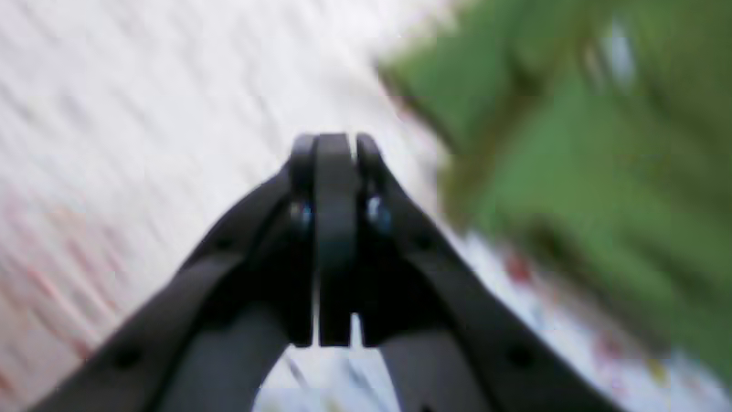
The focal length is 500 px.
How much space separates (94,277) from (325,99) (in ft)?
0.544

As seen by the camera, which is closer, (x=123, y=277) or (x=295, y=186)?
(x=295, y=186)

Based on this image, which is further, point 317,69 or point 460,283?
point 317,69

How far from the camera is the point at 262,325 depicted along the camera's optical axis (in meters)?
0.092

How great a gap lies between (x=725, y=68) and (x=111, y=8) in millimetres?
300

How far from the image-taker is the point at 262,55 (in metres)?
0.251

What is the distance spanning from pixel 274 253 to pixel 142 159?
0.205m

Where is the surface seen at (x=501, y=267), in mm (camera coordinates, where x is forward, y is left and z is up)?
(251, -66, -30)

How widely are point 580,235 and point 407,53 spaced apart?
0.117 m

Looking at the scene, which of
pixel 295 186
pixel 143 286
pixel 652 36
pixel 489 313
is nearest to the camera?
pixel 489 313

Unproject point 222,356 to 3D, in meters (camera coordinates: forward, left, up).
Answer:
(0.077, 0.023, -0.024)

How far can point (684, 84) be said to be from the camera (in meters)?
0.233

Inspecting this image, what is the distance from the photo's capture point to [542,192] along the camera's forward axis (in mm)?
237

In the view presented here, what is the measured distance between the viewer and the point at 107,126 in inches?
10.33

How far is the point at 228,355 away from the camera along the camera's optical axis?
79 millimetres

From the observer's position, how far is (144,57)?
257 mm

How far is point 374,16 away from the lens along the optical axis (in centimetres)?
24.4
